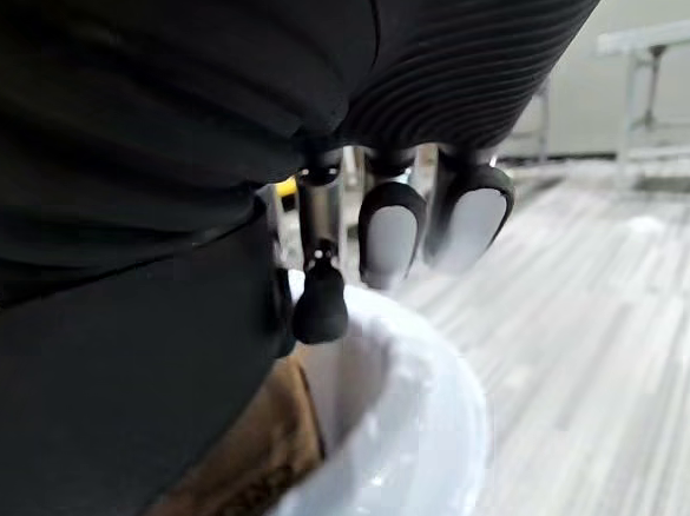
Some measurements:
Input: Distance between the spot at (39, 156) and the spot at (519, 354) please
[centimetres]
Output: About 92.4 cm apart.
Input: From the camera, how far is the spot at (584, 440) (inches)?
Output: Around 23.5 in.
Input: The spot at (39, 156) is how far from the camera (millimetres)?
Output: Close to 47 mm.
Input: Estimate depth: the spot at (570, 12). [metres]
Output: That's 0.062 m.
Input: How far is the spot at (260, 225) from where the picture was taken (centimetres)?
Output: 8.3 cm or so.
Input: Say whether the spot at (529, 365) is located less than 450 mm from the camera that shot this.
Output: no
